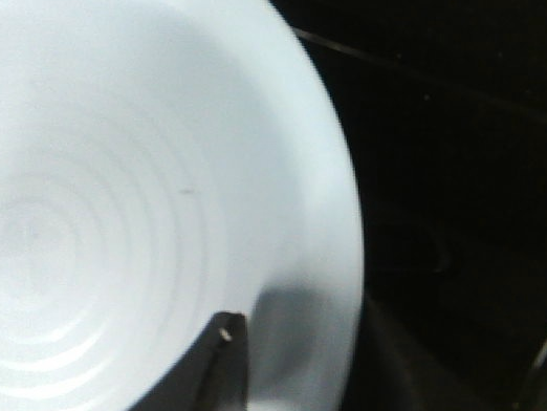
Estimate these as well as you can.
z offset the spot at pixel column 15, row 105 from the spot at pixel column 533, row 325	0.027 m
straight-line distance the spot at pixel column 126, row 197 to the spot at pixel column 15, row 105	0.043 m
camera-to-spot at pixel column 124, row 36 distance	0.139 m
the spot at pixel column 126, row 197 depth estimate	0.140 m
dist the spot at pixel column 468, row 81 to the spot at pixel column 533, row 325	0.062 m
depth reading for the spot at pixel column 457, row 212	0.129 m
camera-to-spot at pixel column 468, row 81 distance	0.131 m
